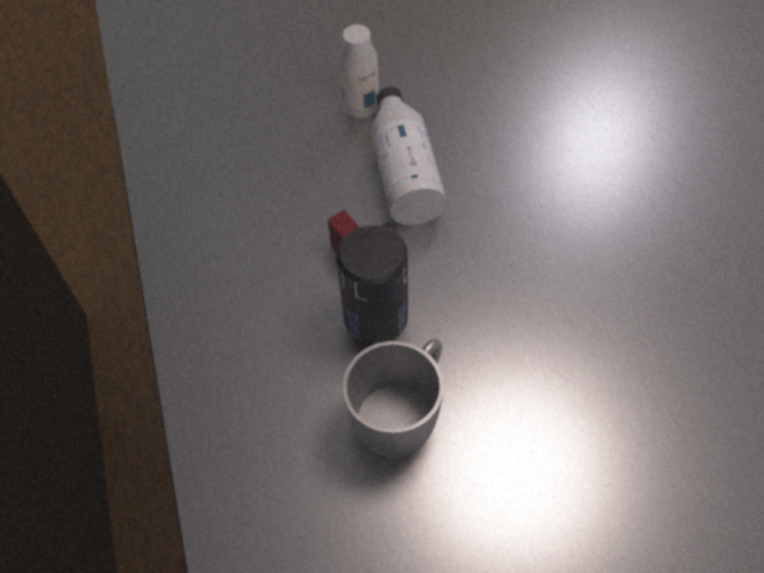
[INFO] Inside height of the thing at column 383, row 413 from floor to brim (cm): 7.4 cm
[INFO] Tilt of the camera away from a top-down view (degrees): 32 degrees
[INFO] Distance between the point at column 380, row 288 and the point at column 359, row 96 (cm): 32.0 cm
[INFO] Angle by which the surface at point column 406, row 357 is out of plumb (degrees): 2 degrees
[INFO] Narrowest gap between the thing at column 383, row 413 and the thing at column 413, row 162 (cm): 17.2 cm
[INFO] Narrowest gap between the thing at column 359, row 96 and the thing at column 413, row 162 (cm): 0.6 cm
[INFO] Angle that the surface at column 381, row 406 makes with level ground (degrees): 0 degrees
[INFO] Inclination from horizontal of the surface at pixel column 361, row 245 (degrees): 0 degrees
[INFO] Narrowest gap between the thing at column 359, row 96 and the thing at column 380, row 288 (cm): 24.5 cm
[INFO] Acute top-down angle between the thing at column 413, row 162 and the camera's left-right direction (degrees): 79 degrees
